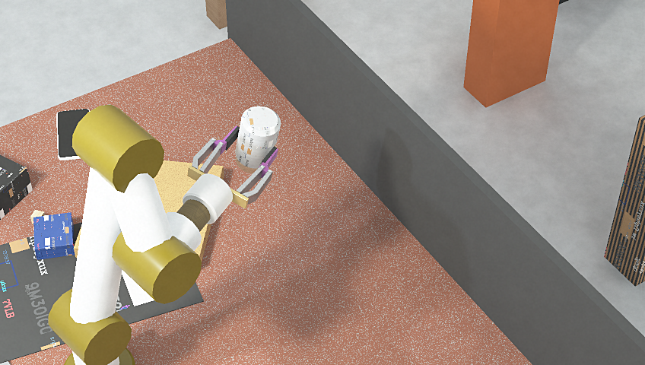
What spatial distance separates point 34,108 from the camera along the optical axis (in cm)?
396.7

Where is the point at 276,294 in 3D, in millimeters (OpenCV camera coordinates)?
(-84, 205, 2261)

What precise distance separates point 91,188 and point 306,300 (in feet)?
1.816

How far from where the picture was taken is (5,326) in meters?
2.205

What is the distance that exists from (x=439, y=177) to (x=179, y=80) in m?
0.746

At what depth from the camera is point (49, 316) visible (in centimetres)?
201.2

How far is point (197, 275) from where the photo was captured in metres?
1.894

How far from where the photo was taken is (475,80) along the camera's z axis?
395.7 cm

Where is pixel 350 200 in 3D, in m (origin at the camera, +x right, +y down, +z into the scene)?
(0.054, 0.035, 2.428)

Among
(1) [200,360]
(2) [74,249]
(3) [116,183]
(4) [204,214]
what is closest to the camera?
(3) [116,183]

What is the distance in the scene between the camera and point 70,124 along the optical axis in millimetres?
2566

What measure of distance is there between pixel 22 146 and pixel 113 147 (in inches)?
32.18

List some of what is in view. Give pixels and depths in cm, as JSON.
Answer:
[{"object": "jar", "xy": [256, 137], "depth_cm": 201.2}]

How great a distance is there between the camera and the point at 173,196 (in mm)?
2391

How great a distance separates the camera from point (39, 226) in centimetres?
233.2

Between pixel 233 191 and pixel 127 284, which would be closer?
pixel 233 191

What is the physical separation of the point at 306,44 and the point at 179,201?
1.304 feet

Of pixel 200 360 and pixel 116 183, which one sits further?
pixel 200 360
